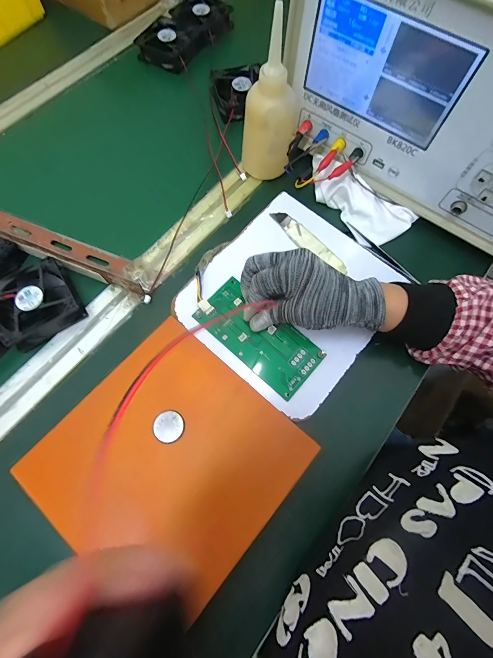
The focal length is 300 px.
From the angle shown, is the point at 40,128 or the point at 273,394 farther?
the point at 40,128

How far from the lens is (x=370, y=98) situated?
1.057ft

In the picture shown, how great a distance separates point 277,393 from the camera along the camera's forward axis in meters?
0.305

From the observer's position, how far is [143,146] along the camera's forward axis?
49.1 cm

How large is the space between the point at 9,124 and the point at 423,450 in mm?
668

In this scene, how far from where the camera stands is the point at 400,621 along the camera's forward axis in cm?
18.0

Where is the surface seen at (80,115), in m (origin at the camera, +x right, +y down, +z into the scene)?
(-0.257, -0.331, 0.472)

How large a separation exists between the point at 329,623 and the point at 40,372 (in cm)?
33.3

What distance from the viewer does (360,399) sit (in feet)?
1.123

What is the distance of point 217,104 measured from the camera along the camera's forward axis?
0.453 meters

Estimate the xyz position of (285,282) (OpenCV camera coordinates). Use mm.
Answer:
(35, -42, 275)

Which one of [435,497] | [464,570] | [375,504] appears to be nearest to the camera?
[464,570]

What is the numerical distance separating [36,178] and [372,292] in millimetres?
504

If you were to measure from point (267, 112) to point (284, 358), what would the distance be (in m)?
0.273

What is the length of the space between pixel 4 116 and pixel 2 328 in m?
0.354

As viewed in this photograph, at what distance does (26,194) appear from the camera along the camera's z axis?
1.473 ft

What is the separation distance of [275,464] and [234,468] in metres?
0.039

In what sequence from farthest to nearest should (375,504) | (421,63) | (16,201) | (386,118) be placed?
1. (16,201)
2. (386,118)
3. (421,63)
4. (375,504)

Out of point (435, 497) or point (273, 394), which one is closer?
point (435, 497)

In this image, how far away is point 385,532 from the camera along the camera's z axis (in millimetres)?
213

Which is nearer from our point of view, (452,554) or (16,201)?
(452,554)

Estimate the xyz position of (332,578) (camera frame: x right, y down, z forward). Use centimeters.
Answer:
(6.1, 17.6, 21.4)

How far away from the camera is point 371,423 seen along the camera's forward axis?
0.328 metres
